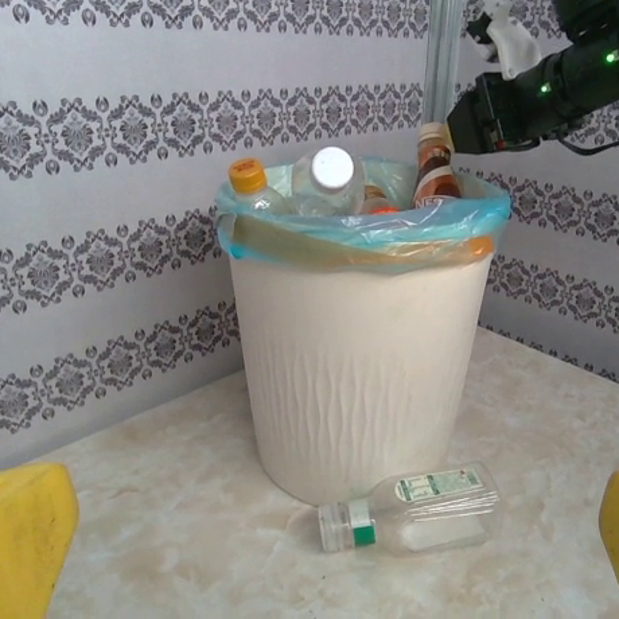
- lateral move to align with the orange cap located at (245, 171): 0.078 m left
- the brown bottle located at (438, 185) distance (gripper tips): 0.427 m
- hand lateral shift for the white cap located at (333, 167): 0.004 m left
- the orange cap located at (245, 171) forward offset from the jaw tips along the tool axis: 0.379 m
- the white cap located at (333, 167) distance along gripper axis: 0.339 m
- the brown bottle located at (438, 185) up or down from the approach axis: down
